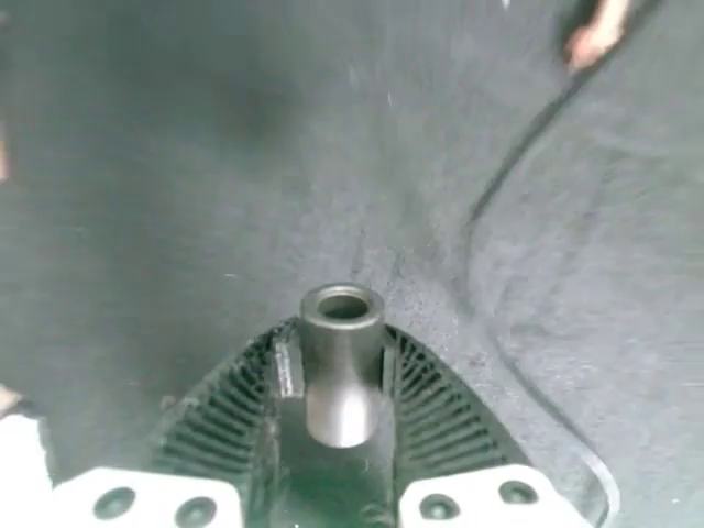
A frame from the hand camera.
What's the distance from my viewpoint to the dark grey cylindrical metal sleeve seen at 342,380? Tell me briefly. Somewhere near 0.118 metres.
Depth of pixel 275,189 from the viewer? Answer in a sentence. Its depth is about 0.215 metres.
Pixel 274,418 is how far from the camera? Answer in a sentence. Pixel 274,418 sits about 0.100 metres away.
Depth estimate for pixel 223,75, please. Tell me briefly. Maybe 0.207 metres.
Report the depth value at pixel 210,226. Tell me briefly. About 0.221 metres from the camera.
